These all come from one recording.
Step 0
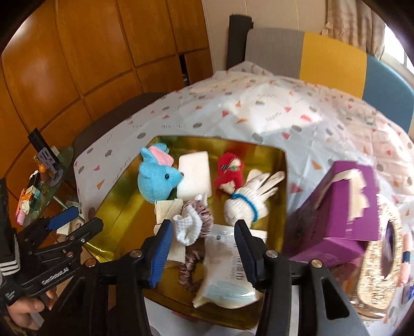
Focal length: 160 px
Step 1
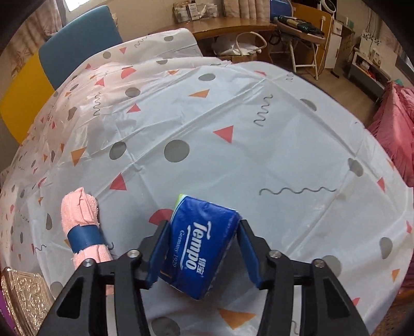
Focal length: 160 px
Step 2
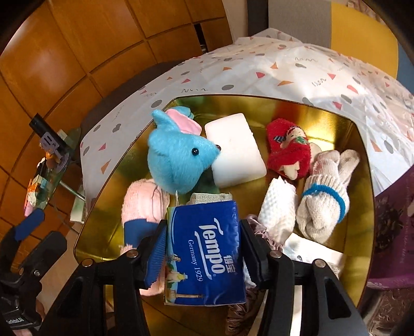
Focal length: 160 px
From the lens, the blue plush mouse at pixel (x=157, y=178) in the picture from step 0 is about 23.4cm away.
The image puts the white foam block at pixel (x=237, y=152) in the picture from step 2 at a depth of 17.3cm.
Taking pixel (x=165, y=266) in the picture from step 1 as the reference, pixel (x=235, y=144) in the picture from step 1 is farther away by 7.0cm.
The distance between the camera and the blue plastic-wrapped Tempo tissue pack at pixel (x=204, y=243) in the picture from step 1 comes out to 10.4cm.
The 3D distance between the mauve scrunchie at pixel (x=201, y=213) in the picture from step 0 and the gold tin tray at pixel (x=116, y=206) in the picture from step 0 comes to 18.5cm.
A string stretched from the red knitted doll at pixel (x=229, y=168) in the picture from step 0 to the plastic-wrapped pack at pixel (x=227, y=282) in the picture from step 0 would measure 16.6cm.
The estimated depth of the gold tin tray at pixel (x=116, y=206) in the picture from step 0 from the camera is 26.9cm.
